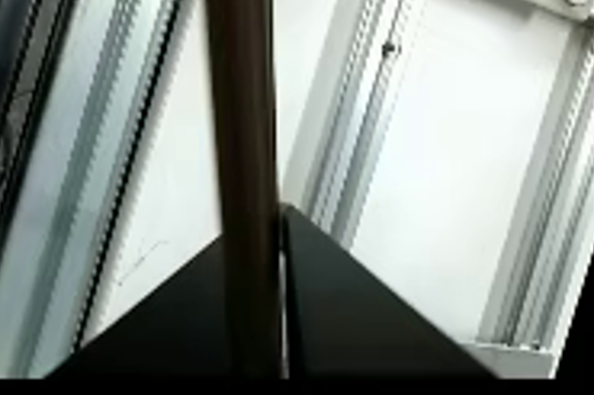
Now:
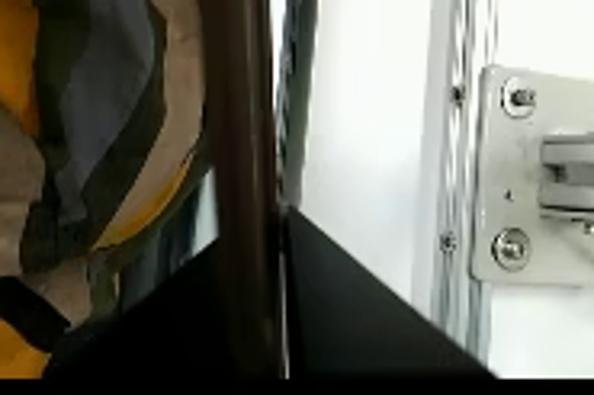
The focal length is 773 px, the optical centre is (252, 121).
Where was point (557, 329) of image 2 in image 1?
[492, 48]
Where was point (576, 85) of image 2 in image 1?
out of view
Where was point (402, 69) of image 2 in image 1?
out of view
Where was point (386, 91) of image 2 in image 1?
out of view
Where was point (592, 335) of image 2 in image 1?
[527, 68]
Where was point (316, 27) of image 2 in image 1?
out of view
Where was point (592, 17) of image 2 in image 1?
out of view
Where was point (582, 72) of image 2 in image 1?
out of view
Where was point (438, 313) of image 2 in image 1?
out of view
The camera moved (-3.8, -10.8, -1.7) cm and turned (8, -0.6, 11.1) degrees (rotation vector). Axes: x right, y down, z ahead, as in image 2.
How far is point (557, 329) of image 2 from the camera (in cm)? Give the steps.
Match in image 1: (492, 48)
Lens distortion: small
Corrected for the turn = (492, 48) rotated by (-8, 0.6, -11.1) degrees = (491, 110)
Disparity in y = 110 - 329 = -219 px
Pixels from centre = 110 - 121 = -11 px
Depth = (focal length · move down - pixels from centre · move ahead) / disparity = (773 · (-10.8) - (-11) · (-1.7)) / (-219) = (-8348.4 - 18.7) / (-219) = -8367.1 / (-219) = 38.2 cm
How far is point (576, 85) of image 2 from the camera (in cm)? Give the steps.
Match in image 1: out of view, so can't triangulate
Depth ≈ 37.3 cm
